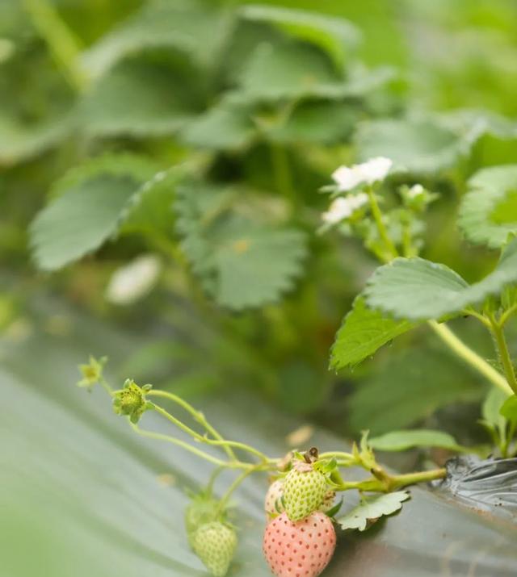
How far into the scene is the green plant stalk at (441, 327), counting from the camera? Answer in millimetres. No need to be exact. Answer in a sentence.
That's 588 mm.

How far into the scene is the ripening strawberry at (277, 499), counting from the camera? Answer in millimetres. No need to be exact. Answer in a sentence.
That's 515 mm.

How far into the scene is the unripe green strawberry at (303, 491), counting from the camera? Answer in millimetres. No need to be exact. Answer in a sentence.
That's 491 mm.

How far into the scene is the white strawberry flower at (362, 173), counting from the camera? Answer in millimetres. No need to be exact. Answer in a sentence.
That's 558 mm.

